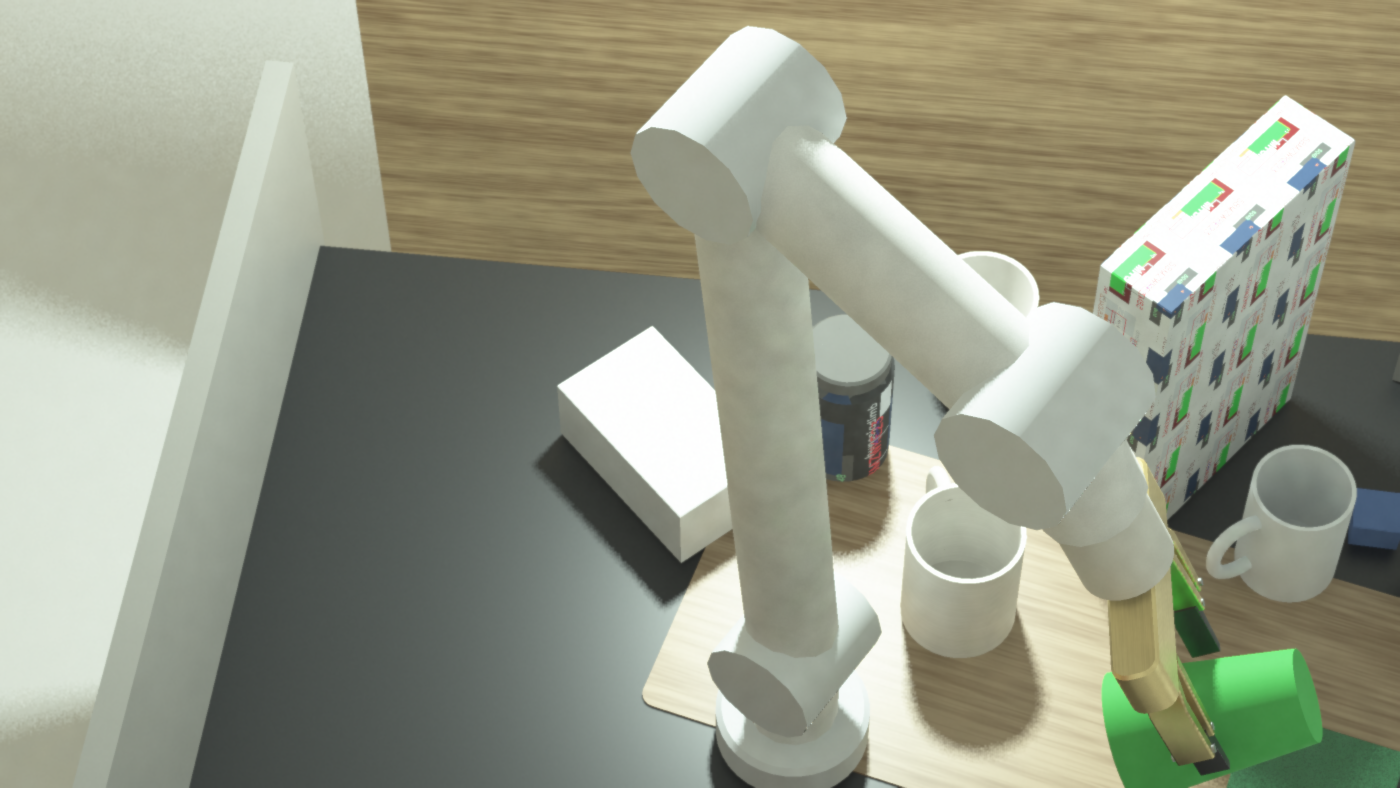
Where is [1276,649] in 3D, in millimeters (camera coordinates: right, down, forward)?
(397, 176, 2143)

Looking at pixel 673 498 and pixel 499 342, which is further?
pixel 499 342

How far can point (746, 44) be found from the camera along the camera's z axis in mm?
1634

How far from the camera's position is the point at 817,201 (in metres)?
1.60

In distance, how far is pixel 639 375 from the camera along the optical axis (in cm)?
220.9

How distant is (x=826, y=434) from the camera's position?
7.139 feet

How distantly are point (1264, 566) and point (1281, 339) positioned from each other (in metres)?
0.16

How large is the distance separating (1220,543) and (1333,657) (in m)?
0.12

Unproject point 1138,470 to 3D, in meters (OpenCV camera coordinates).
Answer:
(0.226, 0.040, 1.606)

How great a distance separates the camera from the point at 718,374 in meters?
1.77

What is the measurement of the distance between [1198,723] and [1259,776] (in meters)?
0.40

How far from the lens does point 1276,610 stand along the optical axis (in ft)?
7.09

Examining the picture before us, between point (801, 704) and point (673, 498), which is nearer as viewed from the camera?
point (801, 704)

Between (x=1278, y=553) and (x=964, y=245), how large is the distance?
2.039 ft

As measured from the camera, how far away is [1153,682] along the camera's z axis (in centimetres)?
161.4

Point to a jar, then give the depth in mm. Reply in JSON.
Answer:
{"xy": [852, 398], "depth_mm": 2141}

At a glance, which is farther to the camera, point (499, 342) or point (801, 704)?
point (499, 342)

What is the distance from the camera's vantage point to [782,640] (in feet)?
6.43
